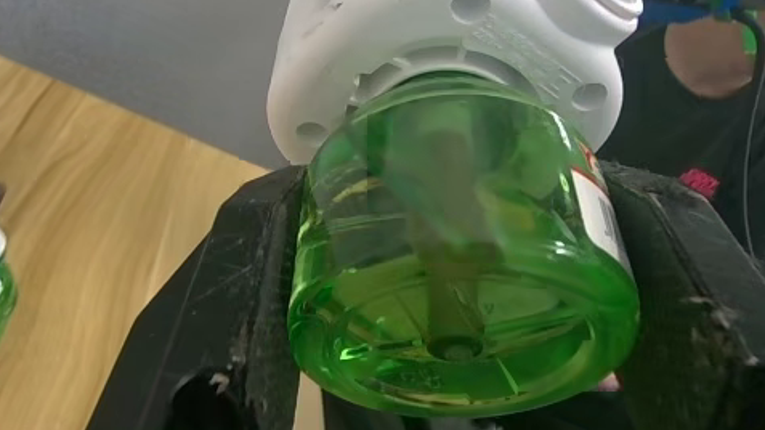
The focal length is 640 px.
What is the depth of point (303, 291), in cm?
6.9
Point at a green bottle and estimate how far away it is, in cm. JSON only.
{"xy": [465, 288], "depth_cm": 6.8}
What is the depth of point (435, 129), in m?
0.079
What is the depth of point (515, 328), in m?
0.074
